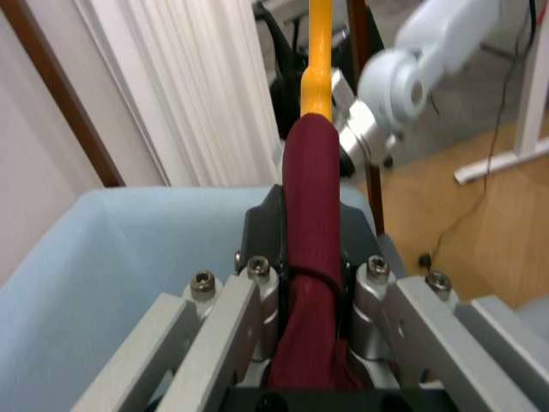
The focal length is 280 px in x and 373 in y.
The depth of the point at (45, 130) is 76.6cm.
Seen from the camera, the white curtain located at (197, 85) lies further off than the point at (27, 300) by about 56.2cm.
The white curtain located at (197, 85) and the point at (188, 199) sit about 47.8cm from each other.
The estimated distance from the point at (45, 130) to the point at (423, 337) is 98.9cm.
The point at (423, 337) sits 7.1cm from the camera.
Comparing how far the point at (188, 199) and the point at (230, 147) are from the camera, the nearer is the point at (188, 199).
